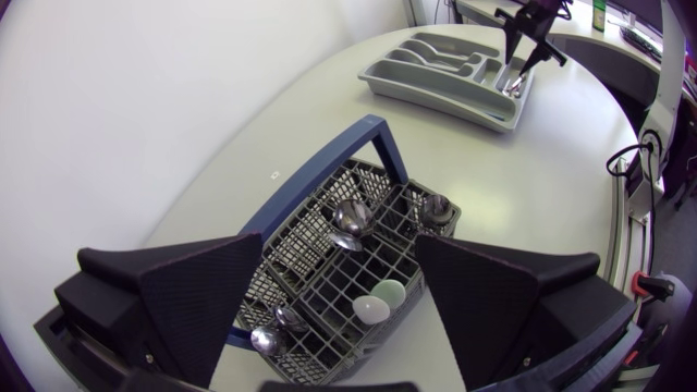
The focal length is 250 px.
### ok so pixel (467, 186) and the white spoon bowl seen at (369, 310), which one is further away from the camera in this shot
Pixel (467, 186).

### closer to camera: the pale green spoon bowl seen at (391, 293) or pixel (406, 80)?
The pale green spoon bowl seen at (391, 293) is in front.

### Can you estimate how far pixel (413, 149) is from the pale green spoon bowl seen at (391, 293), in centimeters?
31.4 centimeters

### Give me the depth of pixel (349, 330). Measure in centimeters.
17.7 centimeters or so.

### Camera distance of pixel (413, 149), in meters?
The camera is 0.419 meters from pixel (413, 149).

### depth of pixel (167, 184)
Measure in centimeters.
Close to 57.2 centimeters.

